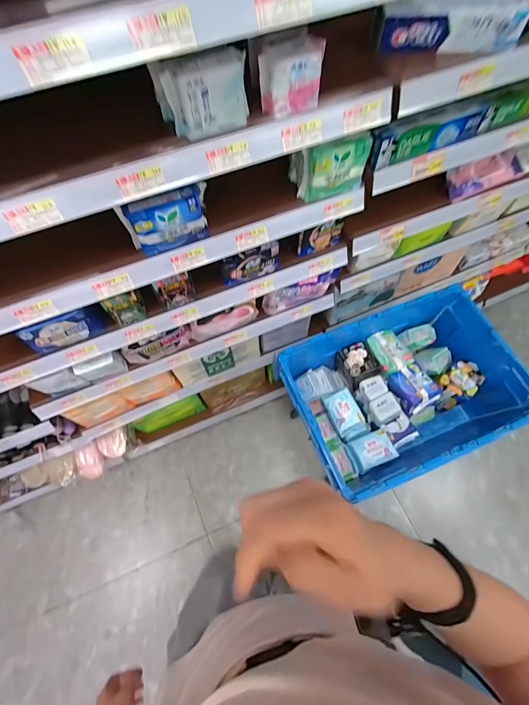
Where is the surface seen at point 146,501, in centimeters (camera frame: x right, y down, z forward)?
(-53.3, 67.0, 152.2)

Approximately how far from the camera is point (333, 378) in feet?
3.65

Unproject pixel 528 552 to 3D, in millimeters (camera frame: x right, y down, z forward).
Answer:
(1051, 796, 1346)

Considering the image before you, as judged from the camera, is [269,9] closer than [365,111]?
Yes

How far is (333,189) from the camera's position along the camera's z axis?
0.65 m

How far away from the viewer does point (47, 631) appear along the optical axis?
1.34 meters

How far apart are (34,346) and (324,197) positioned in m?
0.65

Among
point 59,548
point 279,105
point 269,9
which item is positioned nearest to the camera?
point 269,9

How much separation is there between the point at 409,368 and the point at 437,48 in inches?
28.21

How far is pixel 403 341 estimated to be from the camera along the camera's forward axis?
104.2 centimetres

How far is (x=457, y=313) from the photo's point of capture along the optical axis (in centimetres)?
103.4

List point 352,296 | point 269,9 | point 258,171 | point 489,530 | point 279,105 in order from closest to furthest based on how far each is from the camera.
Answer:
1. point 269,9
2. point 279,105
3. point 258,171
4. point 352,296
5. point 489,530

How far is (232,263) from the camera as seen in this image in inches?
28.16

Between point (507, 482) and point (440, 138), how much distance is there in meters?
1.44

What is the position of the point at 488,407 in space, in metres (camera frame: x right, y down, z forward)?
(0.672, 0.164, 1.012)

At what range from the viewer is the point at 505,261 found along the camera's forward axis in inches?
54.33

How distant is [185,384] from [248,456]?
1.862 feet

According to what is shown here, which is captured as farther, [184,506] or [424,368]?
[184,506]

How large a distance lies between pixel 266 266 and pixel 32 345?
516 mm

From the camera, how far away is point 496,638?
1.026 feet

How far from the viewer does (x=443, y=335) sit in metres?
1.09

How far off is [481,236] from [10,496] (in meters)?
2.00

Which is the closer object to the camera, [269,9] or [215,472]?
[269,9]
